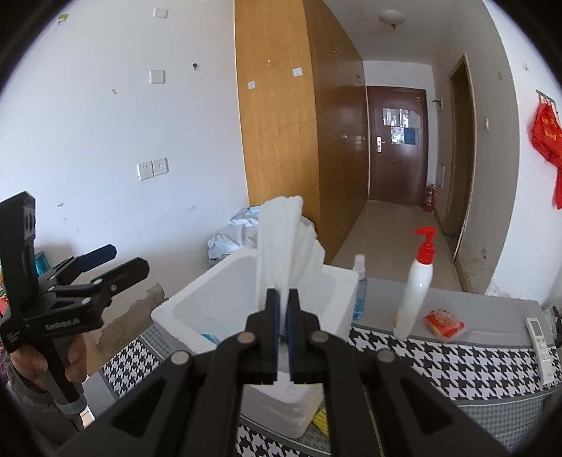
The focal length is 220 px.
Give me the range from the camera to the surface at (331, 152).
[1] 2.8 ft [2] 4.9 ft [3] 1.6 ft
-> [2]
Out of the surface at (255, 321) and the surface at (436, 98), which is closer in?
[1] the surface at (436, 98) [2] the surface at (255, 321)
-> [2]
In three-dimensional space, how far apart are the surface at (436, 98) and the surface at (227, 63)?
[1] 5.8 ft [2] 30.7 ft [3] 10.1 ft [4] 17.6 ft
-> [3]
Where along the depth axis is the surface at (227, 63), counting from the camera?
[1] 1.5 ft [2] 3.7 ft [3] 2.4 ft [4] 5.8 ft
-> [2]
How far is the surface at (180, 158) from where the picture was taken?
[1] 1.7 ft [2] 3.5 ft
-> [2]
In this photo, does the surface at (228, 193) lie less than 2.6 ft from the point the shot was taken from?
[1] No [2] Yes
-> [1]
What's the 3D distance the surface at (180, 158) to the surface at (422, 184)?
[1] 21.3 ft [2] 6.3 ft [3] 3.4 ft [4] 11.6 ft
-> [4]
